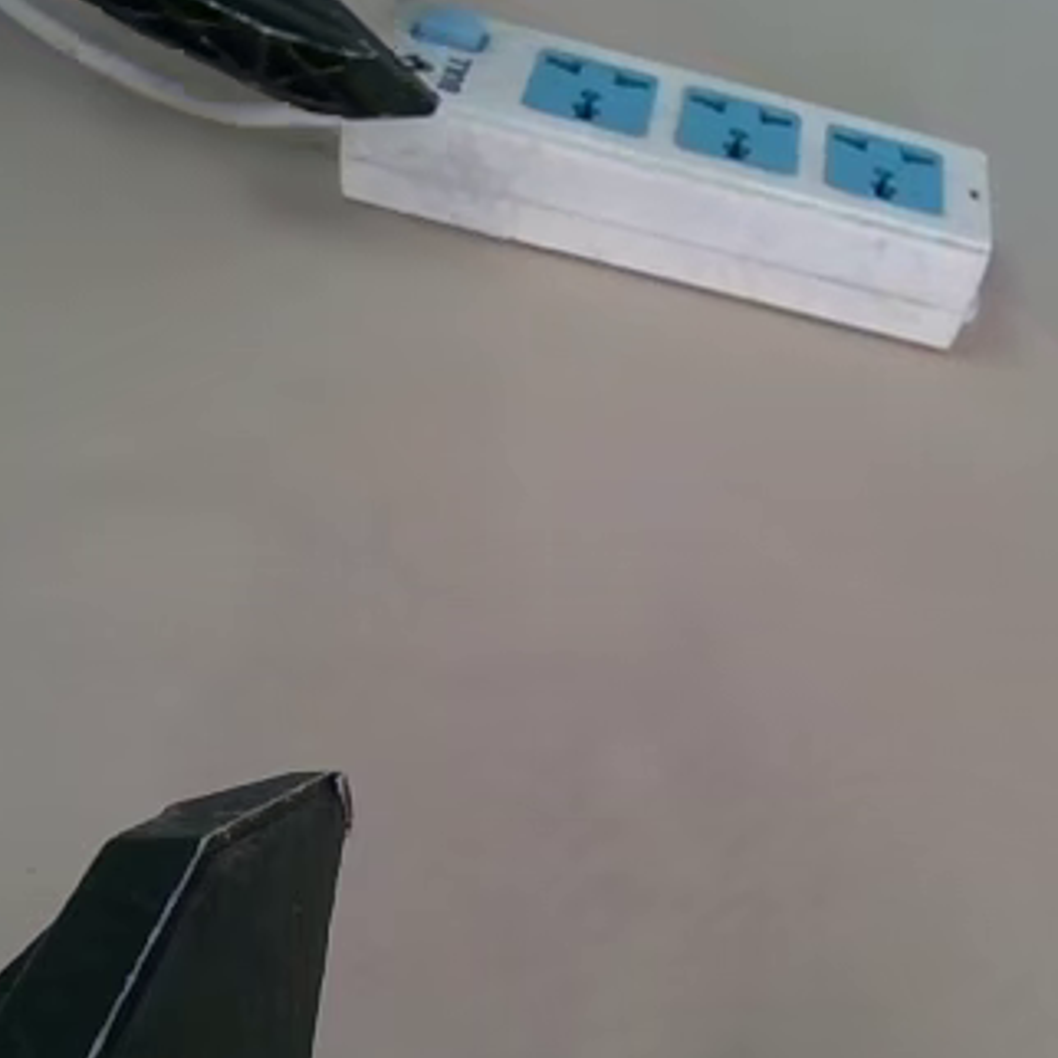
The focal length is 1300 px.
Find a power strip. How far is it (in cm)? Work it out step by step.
Location: (566, 146)
Edge pixels: (439, 112), (988, 260)
Size in pixels = √((988 − 439)² + (260 − 112)²) = 569 px
Physical size ≈ 15.2 cm
Depth = focal length × physical size ÷ size in pixels = 1300 × 15.2 ÷ 569 = 34.7 cm
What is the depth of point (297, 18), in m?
0.31
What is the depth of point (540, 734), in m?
0.27
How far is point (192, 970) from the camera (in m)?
0.07
